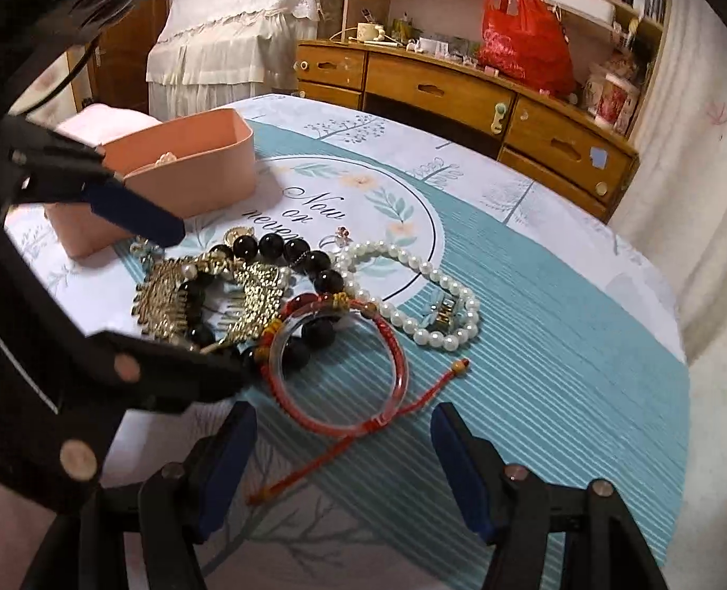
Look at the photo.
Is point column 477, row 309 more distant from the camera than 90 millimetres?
yep
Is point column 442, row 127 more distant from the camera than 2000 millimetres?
nope
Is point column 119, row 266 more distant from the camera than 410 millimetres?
nope
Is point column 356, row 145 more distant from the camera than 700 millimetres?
nope
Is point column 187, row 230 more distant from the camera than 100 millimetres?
yep
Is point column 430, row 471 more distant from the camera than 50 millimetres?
yep
